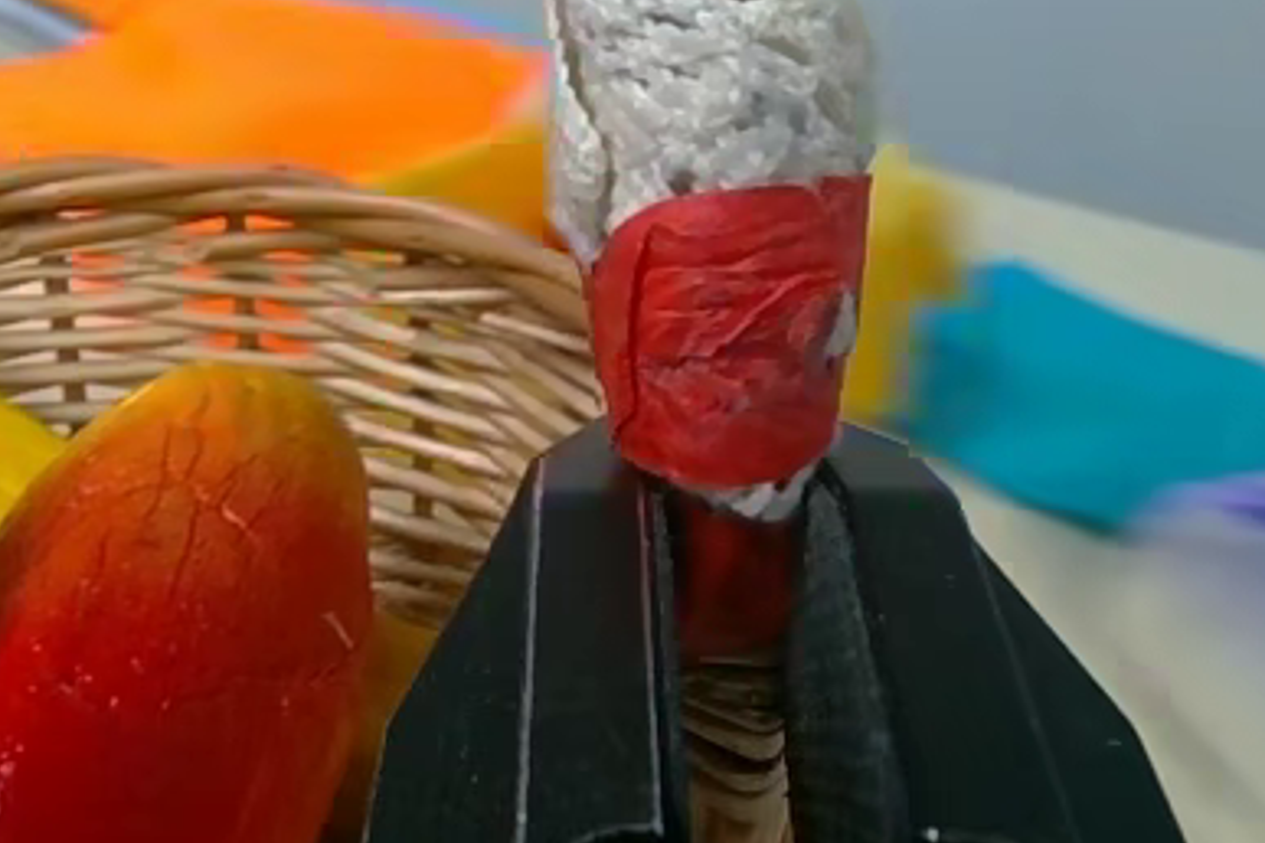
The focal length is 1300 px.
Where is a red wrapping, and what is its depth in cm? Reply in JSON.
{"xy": [727, 328], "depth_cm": 7.2}
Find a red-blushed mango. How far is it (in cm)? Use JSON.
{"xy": [122, 704], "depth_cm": 12.0}
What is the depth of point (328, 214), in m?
0.215
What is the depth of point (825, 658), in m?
0.072
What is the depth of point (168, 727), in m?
0.121
